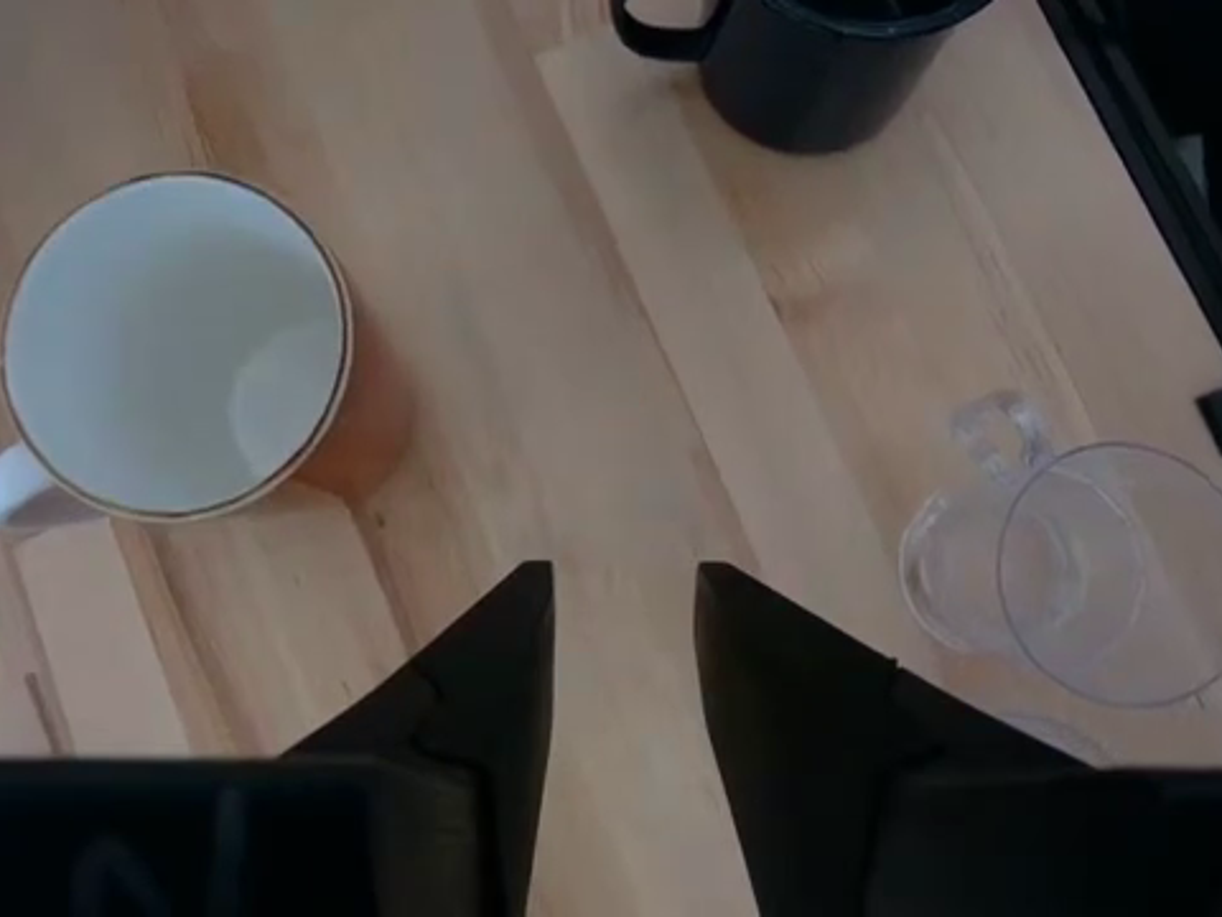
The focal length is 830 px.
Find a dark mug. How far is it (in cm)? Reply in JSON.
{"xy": [808, 62], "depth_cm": 26.7}
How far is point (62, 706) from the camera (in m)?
0.319
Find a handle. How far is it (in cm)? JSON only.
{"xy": [24, 500], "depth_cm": 22.7}
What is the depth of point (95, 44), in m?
0.350
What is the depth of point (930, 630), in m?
0.308
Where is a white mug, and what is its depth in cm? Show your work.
Location: (176, 355)
Opposite edges: (144, 517), (210, 175)
Span in the image = sqrt((210 - 144)**2 + (517 - 175)**2) = 348 px
Real span ~ 9.1 cm
Depth = focal length * real span / span in the image = 830 * 9.1 / 348 = 21.7 cm
